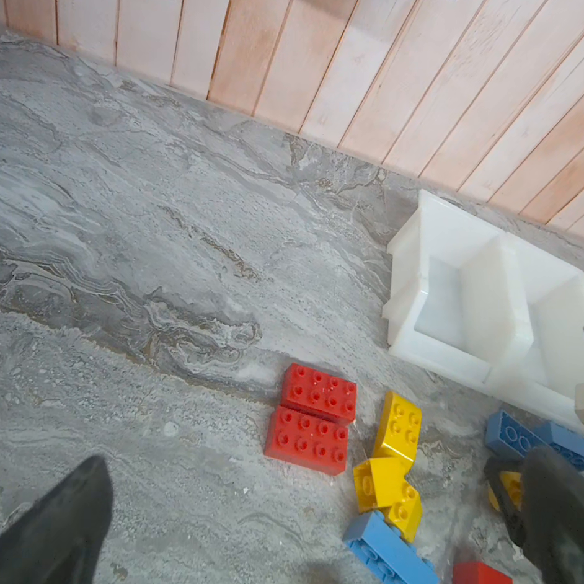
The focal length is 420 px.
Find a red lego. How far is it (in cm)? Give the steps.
Position in the image: (318, 394)
Edge pixels: (283, 382), (355, 405)
Size in pixels = √((355 - 283)² + (405 - 382)²) = 76 px
True size ≈ 6.6 cm
Distance from the camera = focal length · true size / size in pixels = 420 · 6.6 / 76 = 36.5 cm
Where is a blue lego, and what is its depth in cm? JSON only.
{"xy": [372, 539], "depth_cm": 30.1}
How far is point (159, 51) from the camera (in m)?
0.536
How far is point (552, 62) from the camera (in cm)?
56.3
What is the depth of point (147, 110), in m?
0.496
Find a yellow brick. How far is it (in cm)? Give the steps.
Position in the image: (380, 472)
Edge pixels: (356, 487), (403, 478)
Size in pixels = √((403 - 356)² + (487 - 478)²) = 48 px
True size ≈ 3.9 cm
Distance from the camera = focal length · true size / size in pixels = 420 · 3.9 / 48 = 34.1 cm
